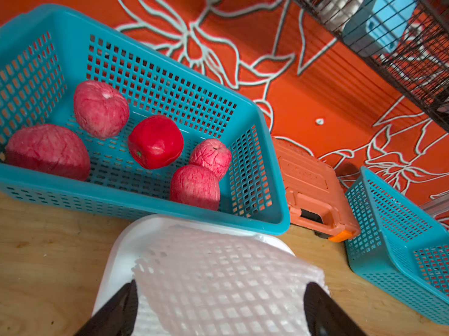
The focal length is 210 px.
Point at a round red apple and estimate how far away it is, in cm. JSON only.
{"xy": [100, 105], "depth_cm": 26.5}
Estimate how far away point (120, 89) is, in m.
0.343
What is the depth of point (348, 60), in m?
0.371
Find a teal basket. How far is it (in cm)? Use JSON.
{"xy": [4, 88], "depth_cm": 20.4}
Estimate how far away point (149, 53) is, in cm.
31.6
